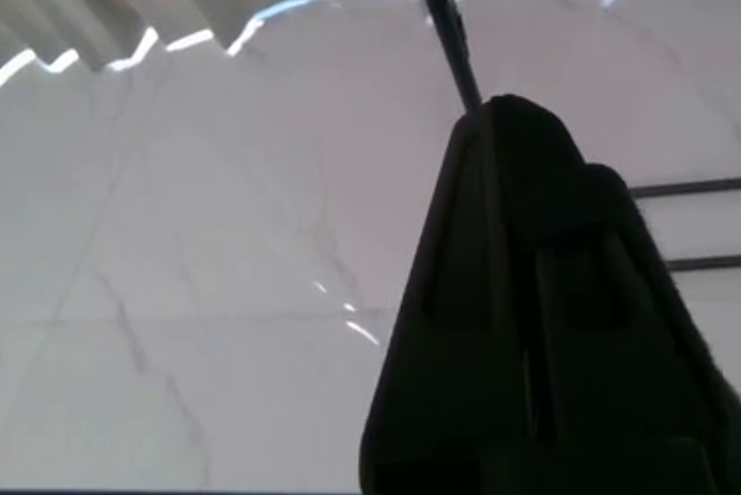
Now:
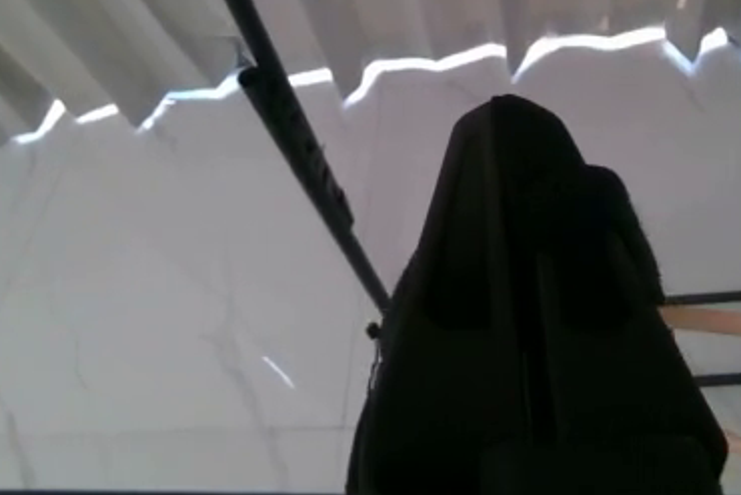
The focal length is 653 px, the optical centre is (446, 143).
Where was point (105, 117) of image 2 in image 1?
[193, 44]
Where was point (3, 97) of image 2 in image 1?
[101, 21]
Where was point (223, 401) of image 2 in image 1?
[324, 289]
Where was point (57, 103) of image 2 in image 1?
[150, 31]
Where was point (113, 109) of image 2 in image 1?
[202, 34]
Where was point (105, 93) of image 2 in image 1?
[197, 11]
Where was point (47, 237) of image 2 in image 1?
[146, 148]
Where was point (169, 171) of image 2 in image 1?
[261, 84]
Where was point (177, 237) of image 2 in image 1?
[271, 142]
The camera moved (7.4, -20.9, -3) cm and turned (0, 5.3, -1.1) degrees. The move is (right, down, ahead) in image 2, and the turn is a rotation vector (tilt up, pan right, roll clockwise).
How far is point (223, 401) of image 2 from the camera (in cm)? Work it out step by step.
Same point in image 1: (324, 289)
Lens distortion: small
Corrected for the turn = (324, 289) rotated by (0, -5.3, 1.1) degrees = (257, 289)
Parallax in y = 289 − 401 = -112 px
Pixels from centre = 289 − 143 = 146 px
Depth = (focal length × move down − pixels from centre × move ahead) ÷ parallax = (653 × (-20.9) − 146 × (-3)) ÷ (-112) = (-13647.7 − (-438)) ÷ (-112) = -13209.7 ÷ (-112) = 117.9 cm
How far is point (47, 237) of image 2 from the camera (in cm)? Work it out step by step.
Same point in image 1: (146, 148)
Lens distortion: small
Corrected for the turn = (146, 148) rotated by (0, -5.3, 1.1) degrees = (69, 142)
Parallax in y = 142 − 237 = -95 px
Pixels from centre = 142 − 143 = -1 px
Depth = (focal length × move down − pixels from centre × move ahead) ÷ parallax = (653 × (-20.9) − (-1) × (-3)) ÷ (-95) = (-13647.7 − 3) ÷ (-95) = -13650.7 ÷ (-95) = 143.7 cm
